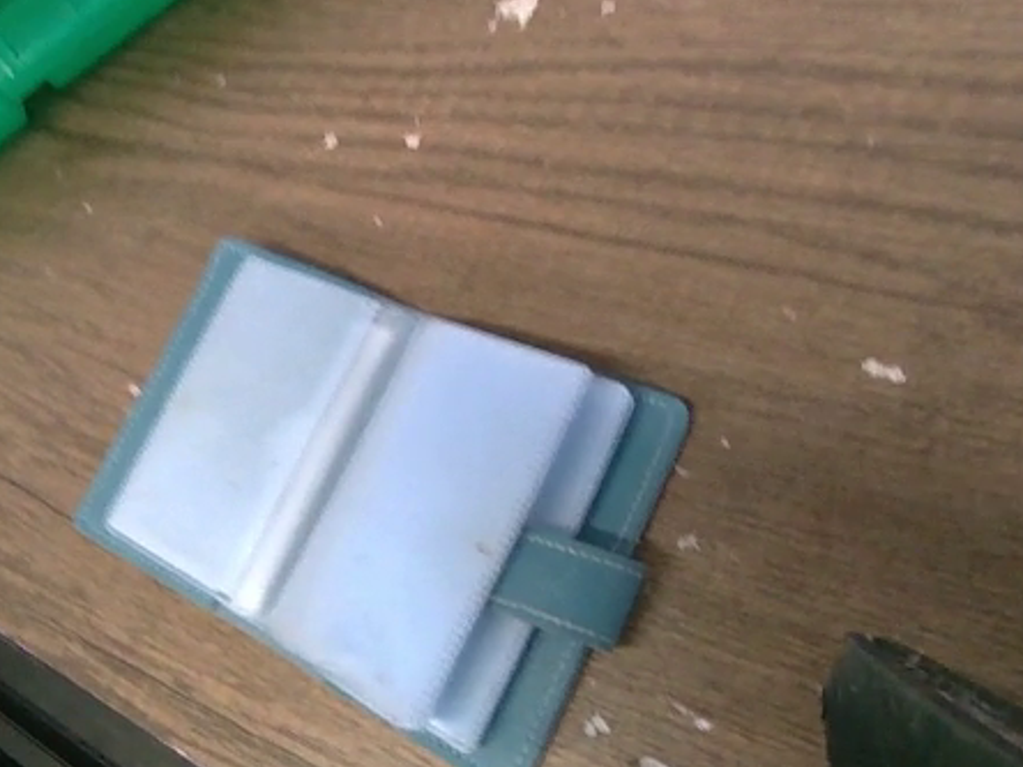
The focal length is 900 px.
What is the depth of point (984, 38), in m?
0.23
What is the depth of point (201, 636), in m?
0.26
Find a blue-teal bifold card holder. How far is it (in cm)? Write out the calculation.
Pixel: (411, 496)
Edges: (301, 664), (477, 330)
Size in the image = √((477 − 301)² + (664 − 330)²) = 378 px
True size ≈ 9.7 cm
Distance = focal length × true size ÷ size in the image = 900 × 9.7 ÷ 378 = 23.1 cm
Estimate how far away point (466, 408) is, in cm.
23.1
